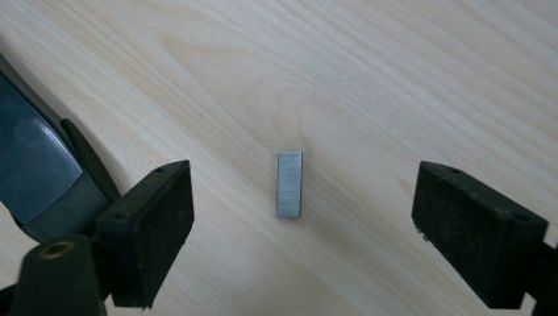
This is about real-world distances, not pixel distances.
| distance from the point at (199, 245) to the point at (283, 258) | 5 cm. |
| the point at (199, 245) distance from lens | 16 cm. |
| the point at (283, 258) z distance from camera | 16 cm. |
